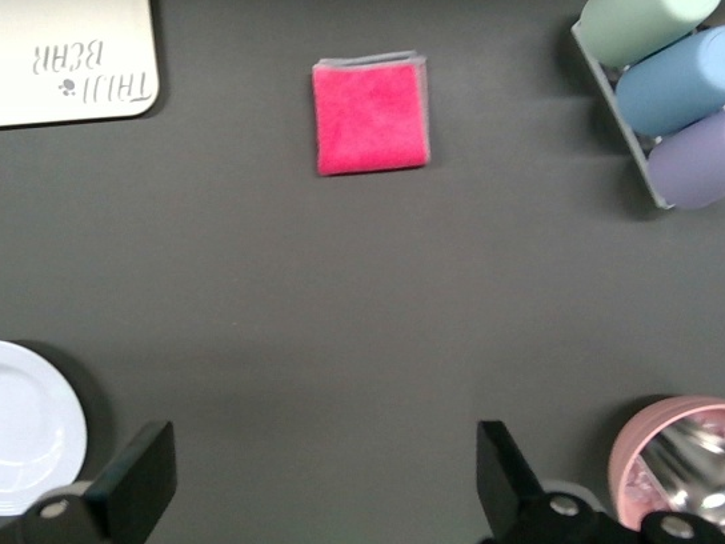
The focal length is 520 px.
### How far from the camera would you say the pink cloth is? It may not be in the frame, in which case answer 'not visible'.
about 54.4cm

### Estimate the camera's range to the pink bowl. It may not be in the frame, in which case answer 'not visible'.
about 58.6cm

